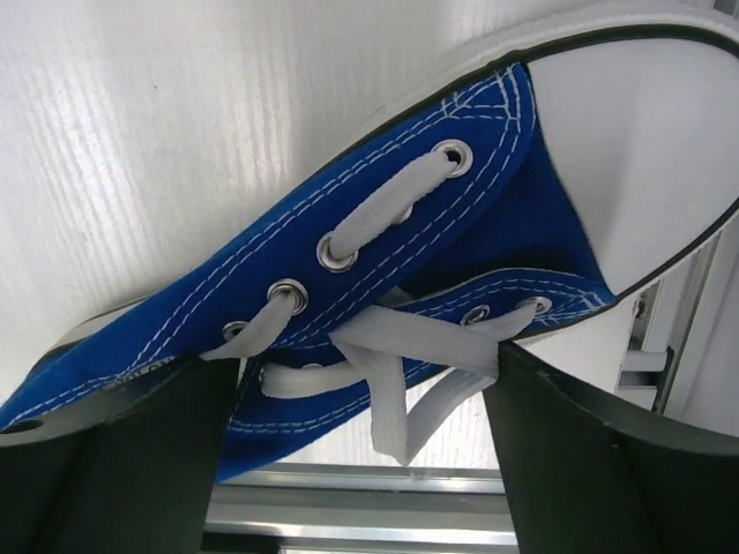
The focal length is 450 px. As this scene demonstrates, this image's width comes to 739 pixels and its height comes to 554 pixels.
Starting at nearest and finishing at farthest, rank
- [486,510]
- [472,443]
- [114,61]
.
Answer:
[114,61] → [472,443] → [486,510]

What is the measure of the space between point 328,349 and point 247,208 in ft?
0.198

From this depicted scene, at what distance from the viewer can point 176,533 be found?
3.95 inches

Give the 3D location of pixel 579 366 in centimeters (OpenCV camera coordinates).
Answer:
(8.3, 3.4, 17.8)

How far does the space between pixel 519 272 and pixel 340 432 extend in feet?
0.382

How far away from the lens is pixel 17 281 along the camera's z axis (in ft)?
0.575

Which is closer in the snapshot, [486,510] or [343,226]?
[343,226]

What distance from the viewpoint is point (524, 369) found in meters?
0.111

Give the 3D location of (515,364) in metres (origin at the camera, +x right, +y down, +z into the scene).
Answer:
(0.038, 0.022, 0.118)

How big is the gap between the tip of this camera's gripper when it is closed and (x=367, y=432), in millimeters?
74

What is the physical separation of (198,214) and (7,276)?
85mm

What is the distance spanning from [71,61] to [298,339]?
0.114 m

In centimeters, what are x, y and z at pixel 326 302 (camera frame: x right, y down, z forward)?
(-1.1, 0.6, 11.8)

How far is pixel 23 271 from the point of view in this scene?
173 mm

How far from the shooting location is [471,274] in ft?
0.443

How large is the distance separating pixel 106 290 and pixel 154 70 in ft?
0.280

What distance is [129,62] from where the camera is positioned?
13.9cm

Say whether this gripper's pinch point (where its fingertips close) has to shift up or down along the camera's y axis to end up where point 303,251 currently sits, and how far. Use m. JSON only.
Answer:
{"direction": "up", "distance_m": 0.027}

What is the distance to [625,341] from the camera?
6.82 inches

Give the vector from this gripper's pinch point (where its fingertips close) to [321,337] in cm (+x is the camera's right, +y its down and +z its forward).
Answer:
(-0.9, -0.5, -2.4)

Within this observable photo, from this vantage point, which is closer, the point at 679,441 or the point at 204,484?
the point at 679,441

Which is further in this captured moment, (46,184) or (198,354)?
(46,184)

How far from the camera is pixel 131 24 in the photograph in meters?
0.134

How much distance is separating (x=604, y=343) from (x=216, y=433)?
5.62 inches

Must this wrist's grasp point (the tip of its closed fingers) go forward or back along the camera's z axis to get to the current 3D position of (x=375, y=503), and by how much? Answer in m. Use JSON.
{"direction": "forward", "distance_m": 0.078}

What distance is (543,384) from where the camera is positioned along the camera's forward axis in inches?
3.92

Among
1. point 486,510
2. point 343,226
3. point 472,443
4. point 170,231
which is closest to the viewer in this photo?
point 343,226
